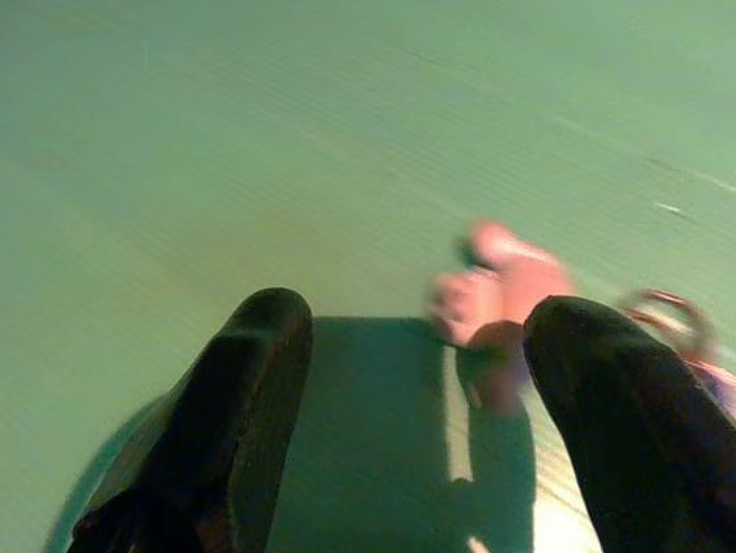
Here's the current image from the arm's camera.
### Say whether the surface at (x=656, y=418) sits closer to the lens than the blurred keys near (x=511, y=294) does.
yes

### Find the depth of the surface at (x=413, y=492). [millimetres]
Estimated at 129 mm.

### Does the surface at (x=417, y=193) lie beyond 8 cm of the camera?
yes

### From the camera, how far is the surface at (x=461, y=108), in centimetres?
Depth: 18.6 cm.

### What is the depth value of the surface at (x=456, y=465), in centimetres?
Depth: 13.0 cm.

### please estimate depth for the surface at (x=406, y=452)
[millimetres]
The camera is 134 mm from the surface at (x=406, y=452).

